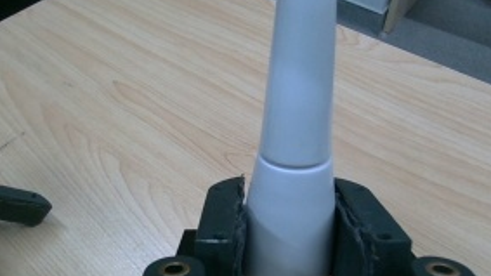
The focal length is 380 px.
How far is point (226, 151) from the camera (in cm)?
26.7
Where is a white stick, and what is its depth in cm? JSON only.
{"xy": [290, 202], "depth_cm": 8.4}
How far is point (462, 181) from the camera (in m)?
0.251
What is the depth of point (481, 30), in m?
1.301
